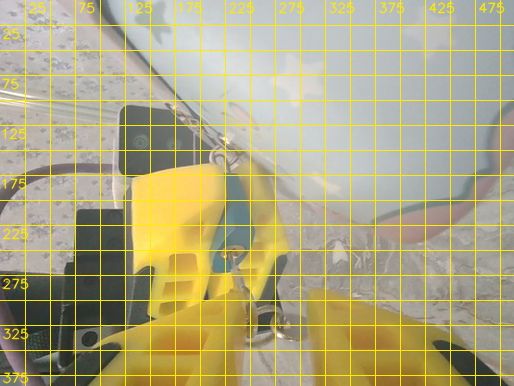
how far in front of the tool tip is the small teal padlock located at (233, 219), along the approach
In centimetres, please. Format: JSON {"estimate_cm": 1.3}
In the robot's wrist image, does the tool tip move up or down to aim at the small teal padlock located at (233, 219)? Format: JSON {"estimate": "up"}
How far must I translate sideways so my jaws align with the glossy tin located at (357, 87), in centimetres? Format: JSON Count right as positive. {"right_cm": 1.0}
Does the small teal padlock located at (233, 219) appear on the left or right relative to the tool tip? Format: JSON {"estimate": "left"}
